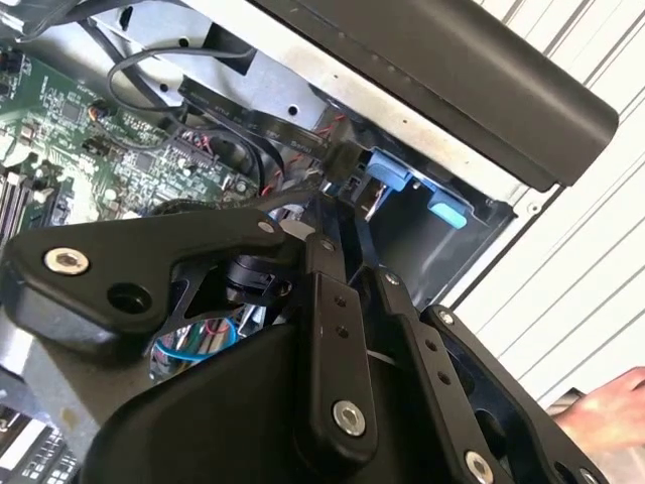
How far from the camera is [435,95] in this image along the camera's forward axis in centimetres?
13.4

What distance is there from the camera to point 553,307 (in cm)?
36.6

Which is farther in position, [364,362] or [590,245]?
[590,245]

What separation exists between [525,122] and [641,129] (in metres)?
0.232

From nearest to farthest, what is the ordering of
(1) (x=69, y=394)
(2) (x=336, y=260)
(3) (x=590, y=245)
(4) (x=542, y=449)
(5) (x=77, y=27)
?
(1) (x=69, y=394), (4) (x=542, y=449), (2) (x=336, y=260), (5) (x=77, y=27), (3) (x=590, y=245)

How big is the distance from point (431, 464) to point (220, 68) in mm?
192

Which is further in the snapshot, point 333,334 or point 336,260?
point 336,260

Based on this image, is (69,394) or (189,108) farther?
(189,108)

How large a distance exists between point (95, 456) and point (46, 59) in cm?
32.5

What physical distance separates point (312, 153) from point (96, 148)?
0.241 meters

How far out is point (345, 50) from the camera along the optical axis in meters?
0.129

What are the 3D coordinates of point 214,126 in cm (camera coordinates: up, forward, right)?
(8.1, 28.3, -7.6)

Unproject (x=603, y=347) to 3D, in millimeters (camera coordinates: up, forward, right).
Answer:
(-105, 388, 278)

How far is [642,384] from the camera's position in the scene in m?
0.537

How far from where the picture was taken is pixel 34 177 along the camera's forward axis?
0.304 m

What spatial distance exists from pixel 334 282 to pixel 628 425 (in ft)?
2.139

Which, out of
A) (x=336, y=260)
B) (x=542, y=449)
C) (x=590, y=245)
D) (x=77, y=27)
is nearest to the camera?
(x=542, y=449)

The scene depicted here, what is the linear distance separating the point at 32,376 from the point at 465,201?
0.499 feet

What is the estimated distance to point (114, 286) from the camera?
70mm

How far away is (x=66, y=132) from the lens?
293 mm

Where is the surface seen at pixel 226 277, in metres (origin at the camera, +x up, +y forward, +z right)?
(-0.010, 0.108, -0.026)

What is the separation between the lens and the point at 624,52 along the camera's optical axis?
271 millimetres

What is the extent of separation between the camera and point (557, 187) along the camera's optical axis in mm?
147
